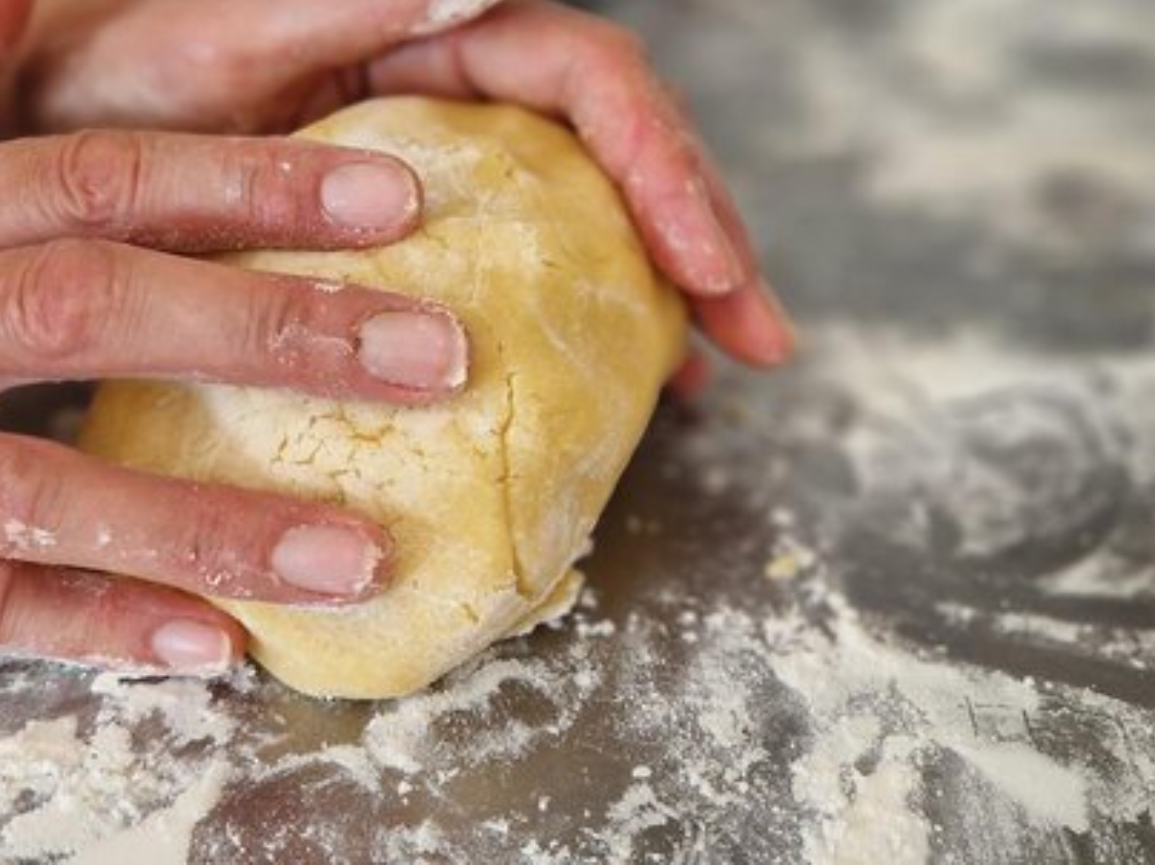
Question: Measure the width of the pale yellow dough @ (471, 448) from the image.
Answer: 0.103 m

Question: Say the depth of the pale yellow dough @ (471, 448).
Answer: 0.370 m

